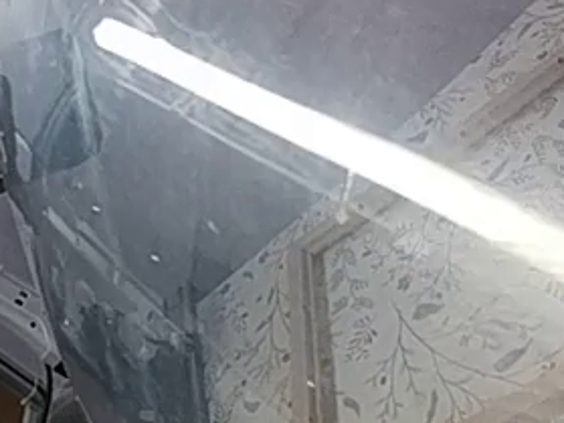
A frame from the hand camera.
[request] What's the camera depth reading for the spot at (27, 359)? Use centimetres.
[reply] 95.5cm from the camera.
[request] What's the camera depth reading for the spot at (534, 3)? Use centimetres.
[reply] 78.8cm from the camera.
[request] What's the camera depth reading for the spot at (27, 403)? Use centimetres.
[reply] 97.5cm from the camera.
[request] What's the camera depth reading for the spot at (356, 43)? Use centimetres.
[reply] 80.2cm from the camera.
[request] What's the camera depth reading for the spot at (562, 288)? Use centimetres.
[reply] 49.6cm from the camera.
[request] What's the camera depth reading for the spot at (482, 168)? Use centimetres.
[reply] 66.1cm from the camera.
[request] what is distance between the spot at (562, 288) and the spot at (27, 403)
Use centimetres.
[reply] I get 79.9cm.
